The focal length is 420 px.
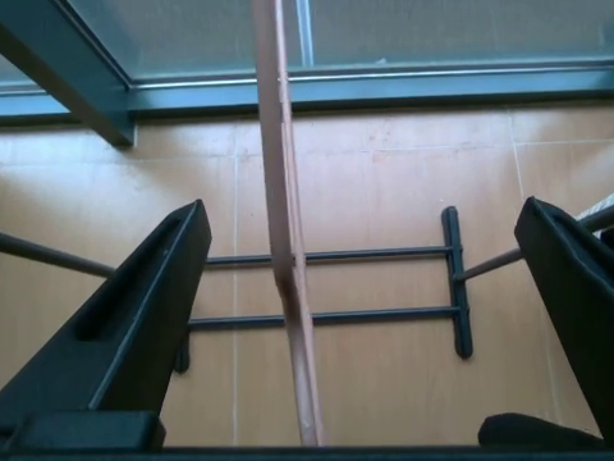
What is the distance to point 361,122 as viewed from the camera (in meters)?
1.21

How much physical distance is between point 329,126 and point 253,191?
0.950 ft

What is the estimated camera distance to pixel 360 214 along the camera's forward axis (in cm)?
114.9

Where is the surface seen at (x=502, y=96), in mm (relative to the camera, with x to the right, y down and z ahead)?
(556, -383, 1148)

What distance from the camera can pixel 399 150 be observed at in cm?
118.3

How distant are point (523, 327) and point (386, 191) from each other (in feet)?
1.70

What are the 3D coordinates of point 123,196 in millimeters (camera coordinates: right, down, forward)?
(-514, -96, 1202)

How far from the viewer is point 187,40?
1054 mm

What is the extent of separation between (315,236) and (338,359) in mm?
329

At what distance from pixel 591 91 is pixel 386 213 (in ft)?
2.26

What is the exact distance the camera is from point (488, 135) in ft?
3.87

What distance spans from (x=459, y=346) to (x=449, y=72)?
2.494 feet

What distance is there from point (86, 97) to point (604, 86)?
4.523 feet

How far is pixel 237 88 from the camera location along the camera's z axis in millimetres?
1188

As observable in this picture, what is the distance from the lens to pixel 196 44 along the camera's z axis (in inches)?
42.13

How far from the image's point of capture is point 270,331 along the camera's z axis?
1095 millimetres

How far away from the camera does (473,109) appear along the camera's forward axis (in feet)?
3.92

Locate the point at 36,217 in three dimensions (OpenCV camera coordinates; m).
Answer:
(-0.754, -0.038, 1.206)
